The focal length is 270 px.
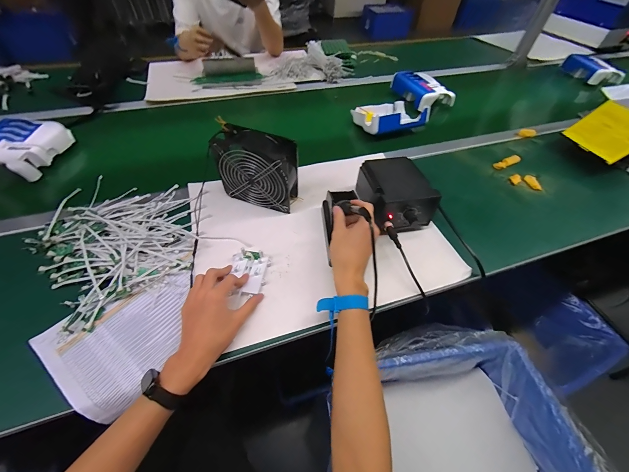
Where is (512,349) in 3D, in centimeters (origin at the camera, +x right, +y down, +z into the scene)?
(42.2, 24.3, 57.6)

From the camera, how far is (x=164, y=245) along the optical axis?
0.486m

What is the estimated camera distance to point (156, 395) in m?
0.325

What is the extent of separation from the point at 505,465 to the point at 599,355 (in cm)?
47.9

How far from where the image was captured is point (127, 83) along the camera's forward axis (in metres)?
0.885

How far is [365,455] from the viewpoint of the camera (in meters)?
0.309

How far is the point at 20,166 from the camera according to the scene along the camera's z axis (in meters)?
0.552

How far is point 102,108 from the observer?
77.9cm

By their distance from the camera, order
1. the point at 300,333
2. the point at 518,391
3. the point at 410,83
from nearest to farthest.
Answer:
the point at 300,333
the point at 518,391
the point at 410,83

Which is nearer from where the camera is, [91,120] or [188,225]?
[188,225]

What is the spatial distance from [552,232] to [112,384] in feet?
3.347

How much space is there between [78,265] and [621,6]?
201.3cm

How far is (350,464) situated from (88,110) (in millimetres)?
1025

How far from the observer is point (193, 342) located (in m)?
0.366

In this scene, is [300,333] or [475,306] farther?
[475,306]

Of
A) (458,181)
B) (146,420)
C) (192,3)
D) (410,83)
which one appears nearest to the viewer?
(146,420)

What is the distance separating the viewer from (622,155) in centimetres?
63.9

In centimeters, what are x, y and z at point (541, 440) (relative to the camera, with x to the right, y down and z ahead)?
(43.7, 39.3, 51.9)

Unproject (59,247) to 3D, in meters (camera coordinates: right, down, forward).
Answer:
(-0.441, 0.021, 0.467)

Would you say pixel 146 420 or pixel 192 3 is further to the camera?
pixel 192 3

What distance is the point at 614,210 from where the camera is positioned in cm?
68.0

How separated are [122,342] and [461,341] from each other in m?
0.637

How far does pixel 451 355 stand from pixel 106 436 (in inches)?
23.25
